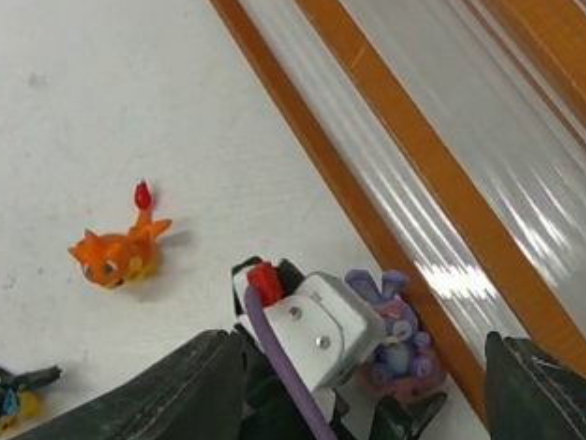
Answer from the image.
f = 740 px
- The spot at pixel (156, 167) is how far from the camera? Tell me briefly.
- That's 0.591 m.
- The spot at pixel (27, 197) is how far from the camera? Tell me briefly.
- That's 0.613 m.
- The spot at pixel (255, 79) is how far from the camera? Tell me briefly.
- That's 0.589 m.
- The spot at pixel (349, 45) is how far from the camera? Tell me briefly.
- That's 0.397 m.
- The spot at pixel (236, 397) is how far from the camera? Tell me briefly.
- That's 0.130 m.
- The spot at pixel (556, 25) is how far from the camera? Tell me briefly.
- That's 0.227 m.
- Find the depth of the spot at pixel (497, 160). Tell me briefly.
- Looks like 0.517 m.
